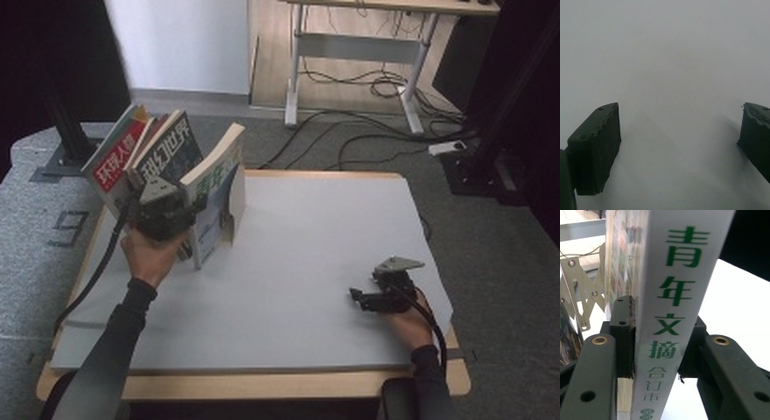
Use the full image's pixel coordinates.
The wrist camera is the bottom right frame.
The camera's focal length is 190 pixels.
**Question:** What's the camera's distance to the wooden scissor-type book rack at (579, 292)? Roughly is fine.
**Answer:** 259 millimetres.

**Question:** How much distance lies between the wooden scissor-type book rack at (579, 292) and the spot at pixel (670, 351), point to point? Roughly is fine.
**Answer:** 227 millimetres.

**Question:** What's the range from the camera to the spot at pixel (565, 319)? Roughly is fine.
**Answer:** 232 millimetres.

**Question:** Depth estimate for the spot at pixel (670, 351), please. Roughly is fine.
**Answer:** 76 millimetres.

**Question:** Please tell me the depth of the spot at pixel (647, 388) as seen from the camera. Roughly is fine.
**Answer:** 87 millimetres.

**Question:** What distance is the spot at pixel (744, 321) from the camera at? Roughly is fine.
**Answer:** 415 millimetres.

